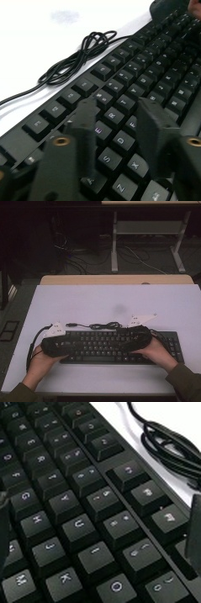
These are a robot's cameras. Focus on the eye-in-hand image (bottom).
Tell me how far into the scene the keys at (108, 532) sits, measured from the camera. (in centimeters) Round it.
The depth is 15 cm.
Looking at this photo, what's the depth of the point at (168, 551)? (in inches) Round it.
Its depth is about 6 in.
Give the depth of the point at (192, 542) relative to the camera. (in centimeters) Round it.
Around 10 cm.
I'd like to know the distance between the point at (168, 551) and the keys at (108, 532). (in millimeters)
It's about 29 mm.
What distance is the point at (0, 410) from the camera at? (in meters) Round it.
I'd estimate 0.23 m.
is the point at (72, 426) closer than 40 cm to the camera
yes
